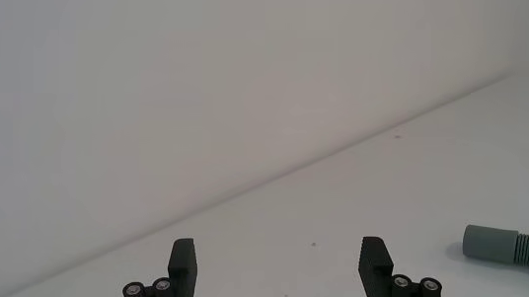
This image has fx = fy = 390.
Q1. 1 centimetre of clearance, enough for the plain wider cuff?
A1. Nope

Q2. What is the depth value of the plain wider cuff?
A2. About 34.7 centimetres

